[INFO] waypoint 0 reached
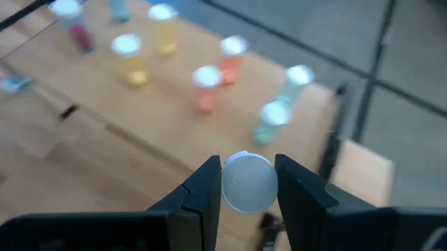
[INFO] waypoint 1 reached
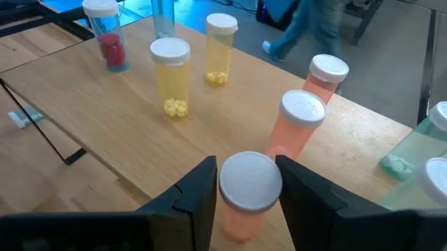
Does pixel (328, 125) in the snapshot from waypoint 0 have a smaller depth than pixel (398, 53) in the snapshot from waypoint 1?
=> yes
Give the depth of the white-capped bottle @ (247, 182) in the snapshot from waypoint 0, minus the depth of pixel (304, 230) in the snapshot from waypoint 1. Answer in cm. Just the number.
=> 2.6
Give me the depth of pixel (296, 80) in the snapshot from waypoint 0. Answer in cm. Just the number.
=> 25.0
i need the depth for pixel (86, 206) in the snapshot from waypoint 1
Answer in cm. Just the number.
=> 27.8
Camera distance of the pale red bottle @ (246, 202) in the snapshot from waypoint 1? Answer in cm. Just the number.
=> 8.6
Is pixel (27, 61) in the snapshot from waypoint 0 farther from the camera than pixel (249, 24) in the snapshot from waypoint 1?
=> no
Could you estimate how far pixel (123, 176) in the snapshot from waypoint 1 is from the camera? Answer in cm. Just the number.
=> 15.5
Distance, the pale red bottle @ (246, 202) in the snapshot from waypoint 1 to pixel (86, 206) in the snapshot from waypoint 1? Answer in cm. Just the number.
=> 27.4
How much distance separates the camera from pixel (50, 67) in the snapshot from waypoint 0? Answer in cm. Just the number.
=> 28.2
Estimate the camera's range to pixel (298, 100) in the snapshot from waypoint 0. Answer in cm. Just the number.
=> 31.9
